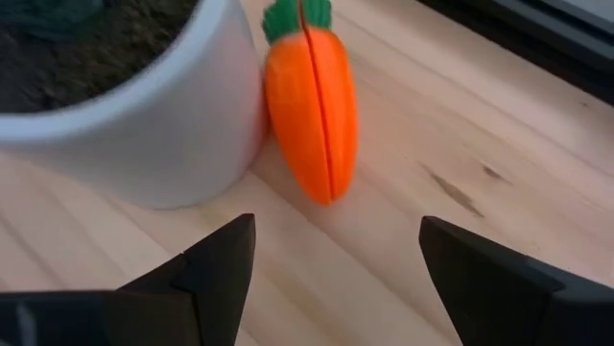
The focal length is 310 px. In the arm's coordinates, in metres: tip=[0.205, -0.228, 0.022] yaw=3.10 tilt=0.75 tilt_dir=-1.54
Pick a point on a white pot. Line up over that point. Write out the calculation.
White pot: at (158, 140)
Spot straight below the gripper: (332, 244)
Error right in the image ≈ -0.049 m
Error up in the image ≈ 0.017 m
Image right, in the arm's axes = (cos(yaw), sin(yaw)) = (cos(3.10), sin(3.10)) = (-0.999, 0.042)
Image up, in the arm's axes = (-sin(yaw), cos(yaw)) = (-0.042, -0.999)
Move = error right * image right + error up * image up = -0.049 * (-0.999, 0.042) + 0.017 * (-0.042, -0.999) = (0.048, -0.019) m
Goal = tip + move = (0.205, -0.228) + (0.048, -0.019) = (0.253, -0.247) m
Distance to move = sqrt(0.048^2 + (-0.019)^2) = 0.052 m
Lined up to begin with (within 0.02 m)? 0.052 >= 0.02, so no
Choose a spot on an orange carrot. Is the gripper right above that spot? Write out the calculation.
Orange carrot: at (308, 76)
Spot straight below the gripper: (332, 244)
Error right in the image ≈ -0.008 m
Error up in the image ≈ 0.056 m
Image right, in the arm's axes = (cos(yaw), sin(yaw)) = (cos(3.10), sin(3.10)) = (-0.999, 0.042)
Image up, in the arm's axes = (-sin(yaw), cos(yaw)) = (-0.042, -0.999)
Move = error right * image right + error up * image up = -0.008 * (-0.999, 0.042) + 0.056 * (-0.042, -0.999) = (0.006, -0.056) m
Goal = tip + move = (0.205, -0.228) + (0.006, -0.056) = (0.211, -0.284) m
Distance to move = sqrt(0.006^2 + (-0.056)^2) = 0.056 m
Lined up (within 0.02 m)? 0.056 >= 0.02, so no
